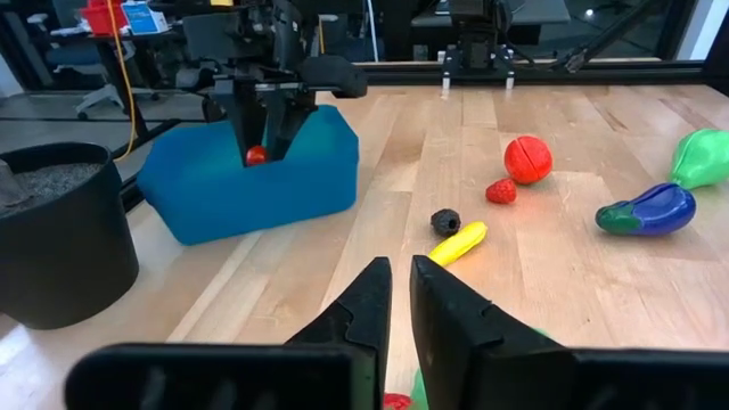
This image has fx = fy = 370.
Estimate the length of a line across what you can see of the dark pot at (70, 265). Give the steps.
Actual span ≈ 13.6 cm
Opposite edges: (69, 142), (69, 325)
Apparent span = 325 - 142 = 183 px
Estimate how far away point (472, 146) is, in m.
0.449
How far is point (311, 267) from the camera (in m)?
0.291
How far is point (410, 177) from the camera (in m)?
0.396
